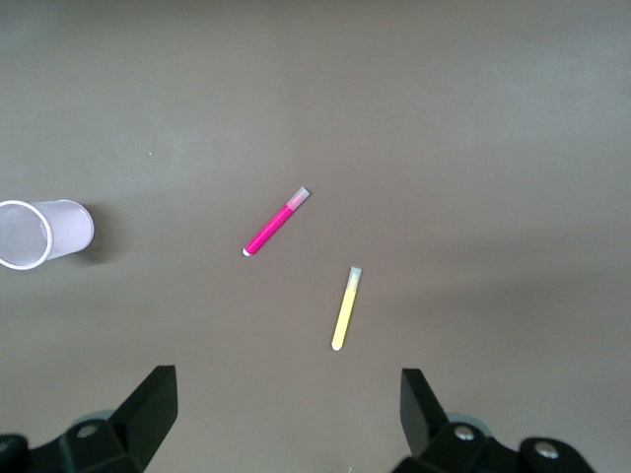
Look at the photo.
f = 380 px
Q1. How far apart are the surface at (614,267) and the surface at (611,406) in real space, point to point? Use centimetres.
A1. 22.4 centimetres

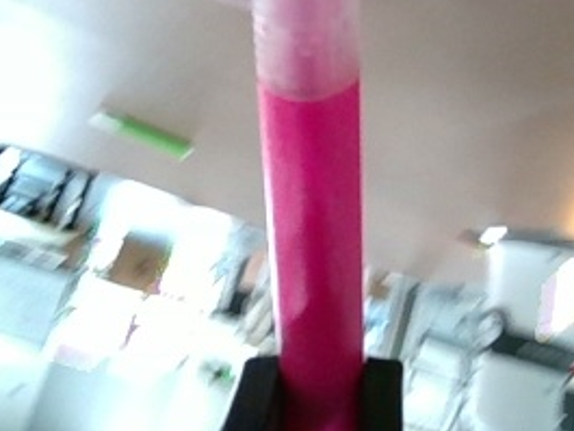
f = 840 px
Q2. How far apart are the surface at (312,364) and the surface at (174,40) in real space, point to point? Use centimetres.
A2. 57.1 centimetres

